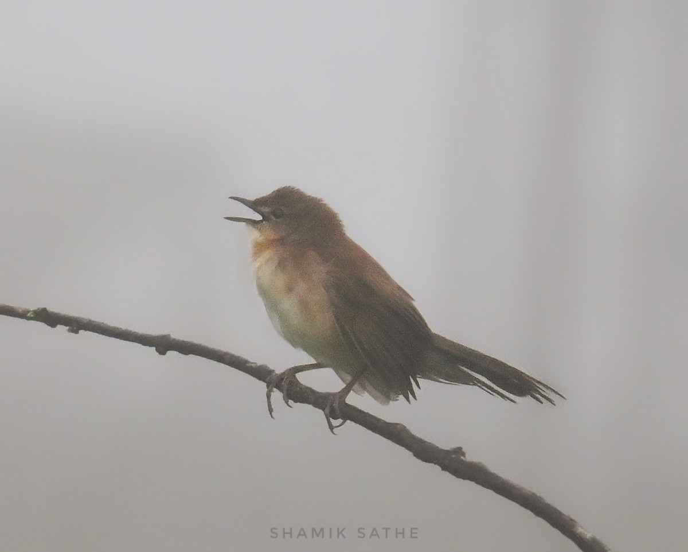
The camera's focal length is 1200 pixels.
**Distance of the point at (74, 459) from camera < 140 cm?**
Yes.

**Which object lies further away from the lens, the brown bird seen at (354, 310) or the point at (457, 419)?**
The point at (457, 419).

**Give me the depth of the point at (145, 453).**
63.0 cm.

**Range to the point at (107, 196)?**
62.7 cm.

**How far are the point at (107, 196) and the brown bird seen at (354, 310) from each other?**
17.5 cm.

